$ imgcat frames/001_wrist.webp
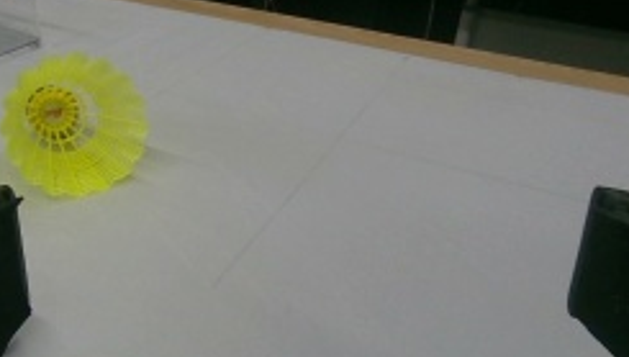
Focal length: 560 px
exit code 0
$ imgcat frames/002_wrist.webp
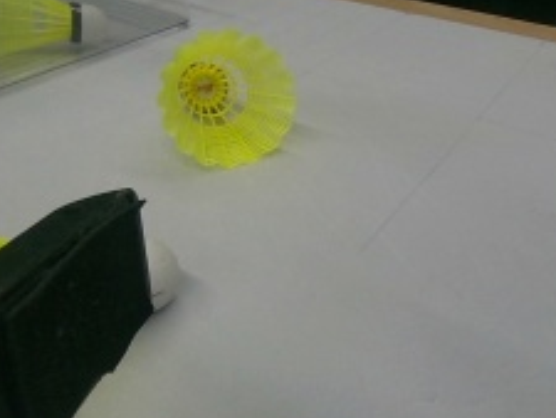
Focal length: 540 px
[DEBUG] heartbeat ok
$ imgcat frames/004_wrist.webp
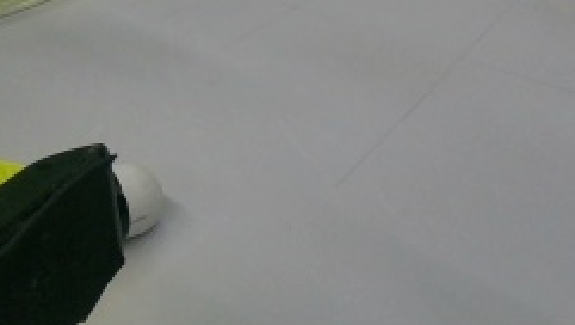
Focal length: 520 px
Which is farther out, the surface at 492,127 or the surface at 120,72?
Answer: The surface at 120,72 is further.
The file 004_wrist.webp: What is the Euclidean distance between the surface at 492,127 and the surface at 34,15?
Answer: ~28.8 centimeters
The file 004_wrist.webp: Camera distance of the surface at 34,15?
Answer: I'd estimate 34.1 centimeters.
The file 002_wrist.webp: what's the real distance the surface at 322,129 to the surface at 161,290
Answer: It comes to 14.0 centimeters.
